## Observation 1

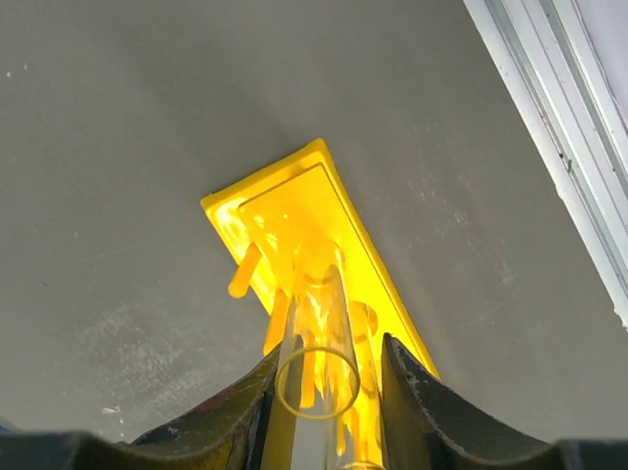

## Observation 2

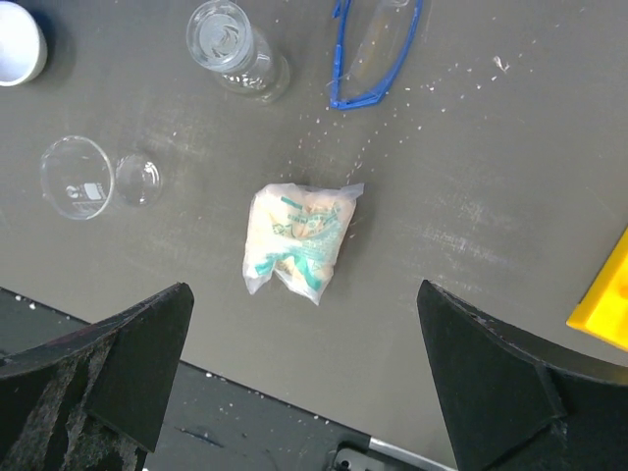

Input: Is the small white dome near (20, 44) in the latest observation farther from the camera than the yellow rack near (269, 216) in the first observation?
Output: yep
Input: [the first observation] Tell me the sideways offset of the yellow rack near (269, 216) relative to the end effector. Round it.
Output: 4 cm left
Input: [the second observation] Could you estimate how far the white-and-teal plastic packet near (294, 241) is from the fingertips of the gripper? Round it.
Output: about 13 cm
